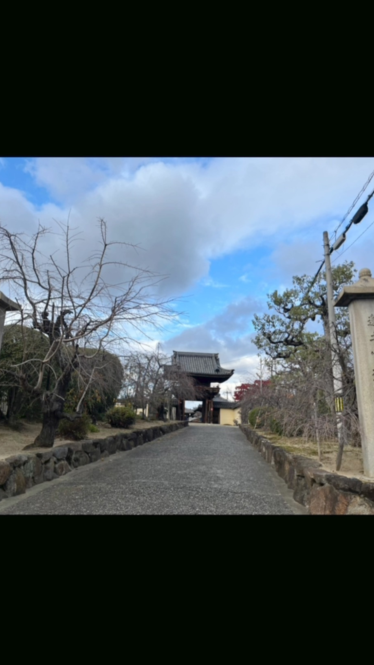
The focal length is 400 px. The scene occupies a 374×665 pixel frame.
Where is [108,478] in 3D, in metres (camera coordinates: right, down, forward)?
(-0.93, 1.74, 4.77)

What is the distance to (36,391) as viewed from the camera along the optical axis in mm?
4890

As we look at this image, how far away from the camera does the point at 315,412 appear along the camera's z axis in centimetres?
444

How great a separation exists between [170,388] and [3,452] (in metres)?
9.67

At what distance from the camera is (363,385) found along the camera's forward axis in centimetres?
349

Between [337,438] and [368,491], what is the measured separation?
62.9 inches

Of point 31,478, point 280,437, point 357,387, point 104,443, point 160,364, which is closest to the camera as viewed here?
point 357,387

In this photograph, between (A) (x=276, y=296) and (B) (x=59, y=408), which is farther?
(A) (x=276, y=296)

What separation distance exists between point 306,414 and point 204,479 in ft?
4.79

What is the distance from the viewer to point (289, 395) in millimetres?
5469

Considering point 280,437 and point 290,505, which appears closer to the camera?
point 290,505

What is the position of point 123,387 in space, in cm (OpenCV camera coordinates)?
(-166, 144, 1047)

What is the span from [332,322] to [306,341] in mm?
1578

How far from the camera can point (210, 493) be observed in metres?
4.07

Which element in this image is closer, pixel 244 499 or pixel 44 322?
pixel 244 499

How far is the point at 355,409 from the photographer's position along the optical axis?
4239 mm

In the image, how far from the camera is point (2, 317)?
160 inches

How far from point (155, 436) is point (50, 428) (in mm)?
5704

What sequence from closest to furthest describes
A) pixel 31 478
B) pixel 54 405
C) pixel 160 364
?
pixel 31 478, pixel 54 405, pixel 160 364

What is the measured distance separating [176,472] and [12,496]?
2.00 m

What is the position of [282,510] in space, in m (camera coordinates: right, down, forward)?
(0.85, 1.59, 3.65)

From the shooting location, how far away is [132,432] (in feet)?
28.0

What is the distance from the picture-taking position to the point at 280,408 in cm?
581
